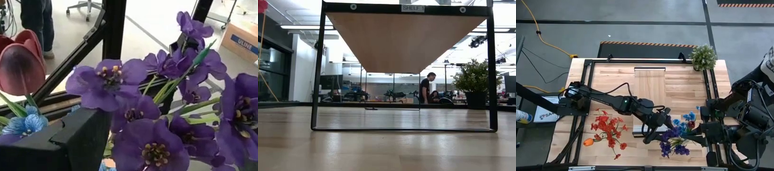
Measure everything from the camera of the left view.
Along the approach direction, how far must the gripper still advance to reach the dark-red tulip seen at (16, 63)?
around 2.9 centimeters
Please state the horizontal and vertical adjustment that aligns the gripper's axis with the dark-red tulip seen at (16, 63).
9.7 centimeters left / 1.4 centimeters up
